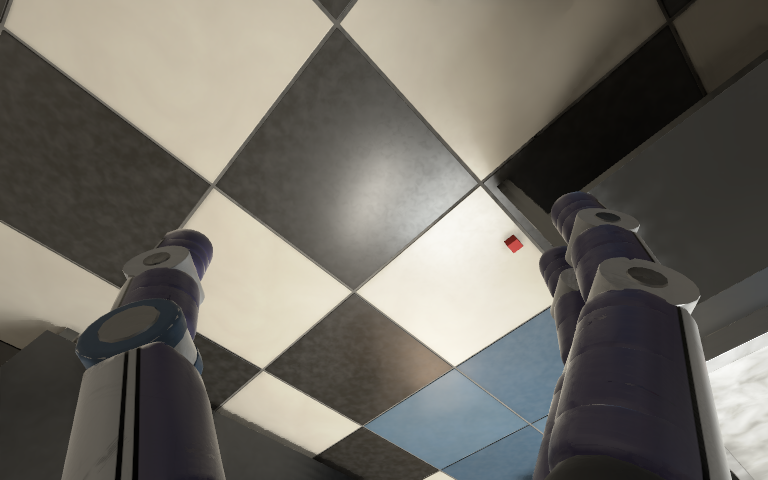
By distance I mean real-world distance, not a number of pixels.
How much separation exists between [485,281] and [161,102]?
1.452 m

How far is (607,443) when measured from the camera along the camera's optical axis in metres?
0.040

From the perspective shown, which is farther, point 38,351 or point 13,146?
point 38,351

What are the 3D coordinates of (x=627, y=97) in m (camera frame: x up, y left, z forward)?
(0.494, -0.844, 1.117)

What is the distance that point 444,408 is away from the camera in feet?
6.330

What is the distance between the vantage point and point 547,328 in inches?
64.12

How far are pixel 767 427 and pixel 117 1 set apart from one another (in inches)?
73.60

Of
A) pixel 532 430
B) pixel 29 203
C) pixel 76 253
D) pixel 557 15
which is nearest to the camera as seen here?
pixel 557 15

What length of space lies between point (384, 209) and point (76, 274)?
1418mm

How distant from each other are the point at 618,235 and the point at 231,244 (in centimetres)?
148.0

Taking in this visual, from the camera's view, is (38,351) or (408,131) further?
(38,351)

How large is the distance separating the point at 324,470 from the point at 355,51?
2.366 m

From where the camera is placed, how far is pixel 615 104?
3.700 ft

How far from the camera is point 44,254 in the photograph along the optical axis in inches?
55.00

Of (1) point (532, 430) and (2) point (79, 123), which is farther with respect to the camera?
(1) point (532, 430)

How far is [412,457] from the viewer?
217.9cm

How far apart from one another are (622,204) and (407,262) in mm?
796

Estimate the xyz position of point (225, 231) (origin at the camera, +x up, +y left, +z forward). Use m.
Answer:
(0.036, 0.665, 1.352)

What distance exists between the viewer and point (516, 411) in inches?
76.74

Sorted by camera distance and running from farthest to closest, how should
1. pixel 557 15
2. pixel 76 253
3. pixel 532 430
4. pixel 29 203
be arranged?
pixel 532 430 → pixel 76 253 → pixel 29 203 → pixel 557 15

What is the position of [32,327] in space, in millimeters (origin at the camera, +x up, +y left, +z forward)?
(-433, 1740, 1596)

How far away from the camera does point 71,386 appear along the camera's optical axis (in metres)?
1.465

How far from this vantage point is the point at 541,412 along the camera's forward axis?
195.6 centimetres
